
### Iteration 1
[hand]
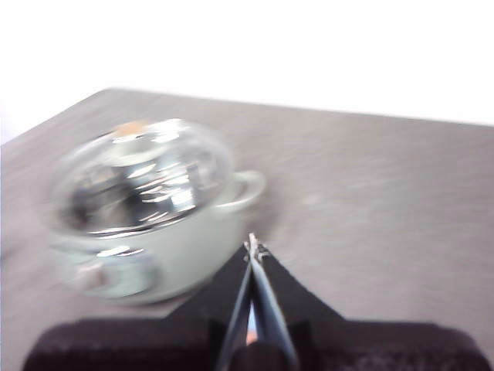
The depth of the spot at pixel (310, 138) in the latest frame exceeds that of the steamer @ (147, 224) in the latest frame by 36.8 centimetres.
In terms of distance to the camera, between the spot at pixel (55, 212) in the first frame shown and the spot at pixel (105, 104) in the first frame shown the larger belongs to the spot at pixel (105, 104) in the first frame shown.

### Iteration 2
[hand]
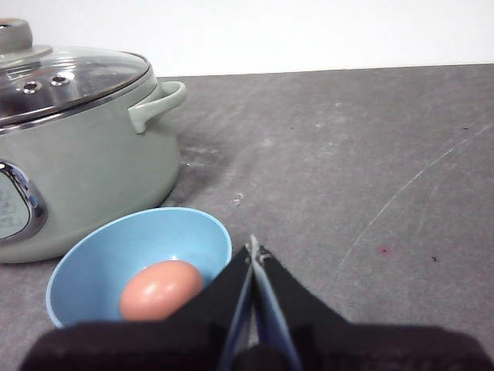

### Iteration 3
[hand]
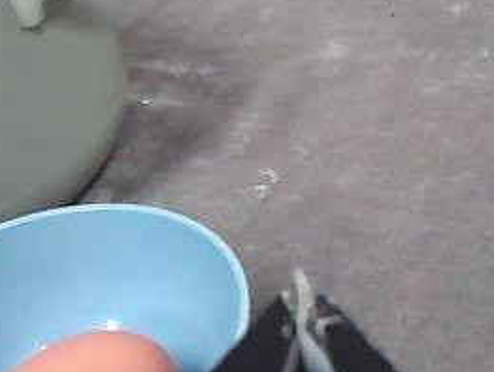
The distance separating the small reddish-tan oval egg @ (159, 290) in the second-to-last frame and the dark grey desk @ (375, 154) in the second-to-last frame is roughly 30.1 centimetres.
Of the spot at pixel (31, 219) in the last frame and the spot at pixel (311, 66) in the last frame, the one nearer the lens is the spot at pixel (31, 219) in the last frame.
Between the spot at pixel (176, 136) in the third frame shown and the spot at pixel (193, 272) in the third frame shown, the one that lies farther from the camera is the spot at pixel (176, 136) in the third frame shown.
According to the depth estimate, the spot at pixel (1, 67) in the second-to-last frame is 31.0 centimetres from the camera.
